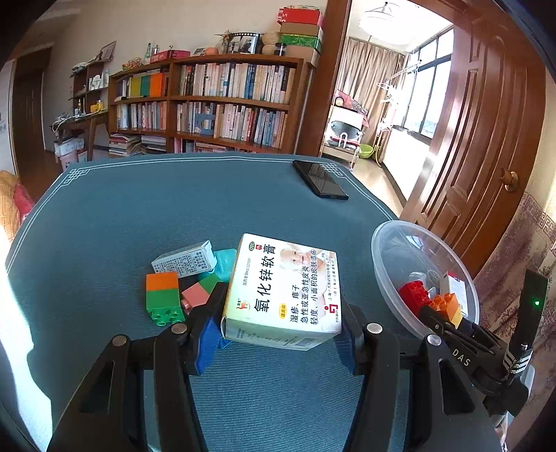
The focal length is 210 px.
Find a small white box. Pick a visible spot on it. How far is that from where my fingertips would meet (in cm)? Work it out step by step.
Where the fingertips would meet: pixel (274, 287), depth ≈ 13.1 cm
Small white box: pixel (184, 258), depth ≈ 18.6 cm
Ahead = object depth − fingertip depth = 18.6 − 13.1 = 5.5 cm
Right of the fingertips ≈ -8.4 cm
Down from the fingertips ≈ -1.0 cm
Total distance = √(ahead² + right² + down²) = √(5.5² + (-8.4)² + (-1.0)²) = 10.1 cm
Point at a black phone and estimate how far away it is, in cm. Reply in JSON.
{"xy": [320, 180], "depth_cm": 43.9}
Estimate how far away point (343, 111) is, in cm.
370.7
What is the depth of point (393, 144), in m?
3.439
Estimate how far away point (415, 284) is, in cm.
22.4
